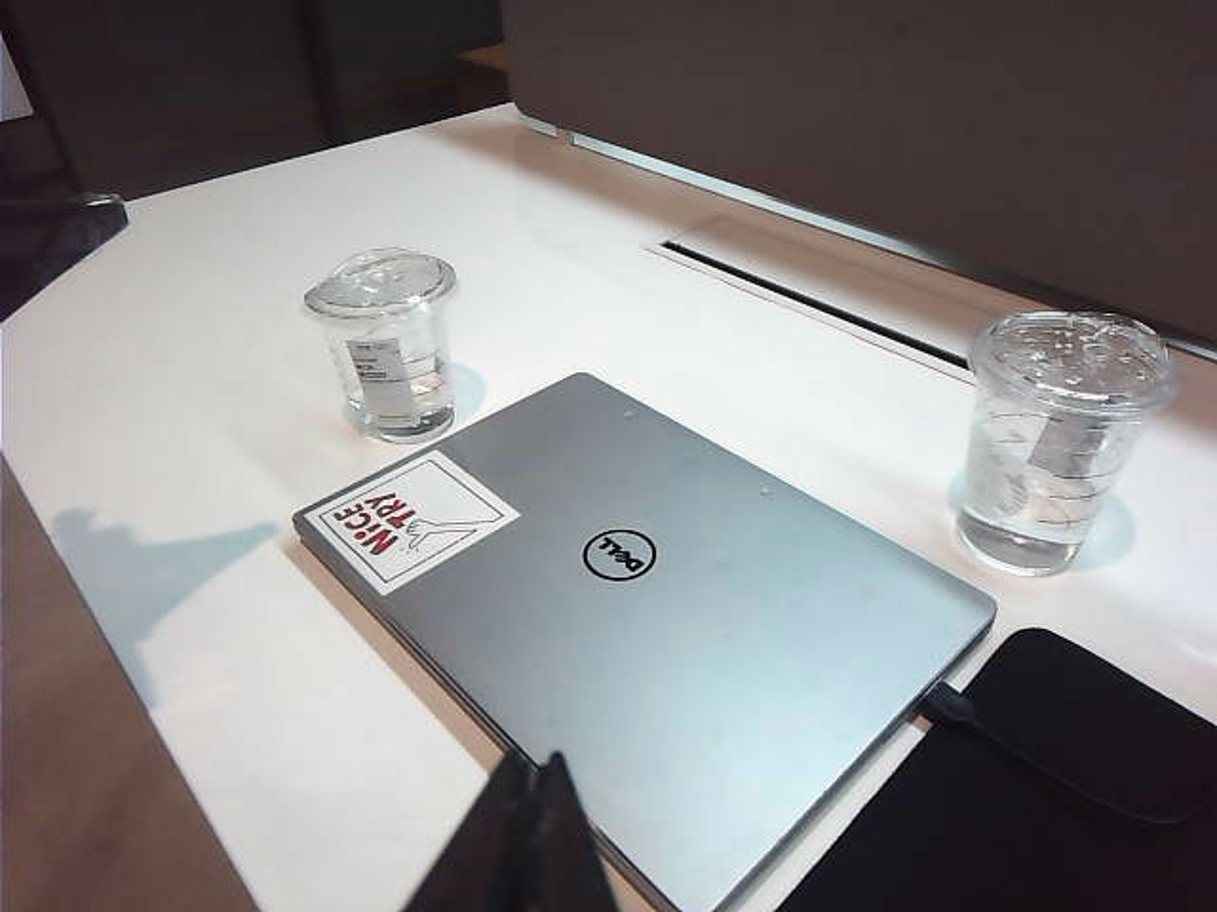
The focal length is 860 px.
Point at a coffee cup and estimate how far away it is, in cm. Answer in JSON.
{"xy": [385, 342], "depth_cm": 53.7}
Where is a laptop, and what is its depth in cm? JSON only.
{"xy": [647, 608], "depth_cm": 44.0}
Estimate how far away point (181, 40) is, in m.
2.378
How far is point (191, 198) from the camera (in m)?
0.986
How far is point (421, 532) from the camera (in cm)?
49.0
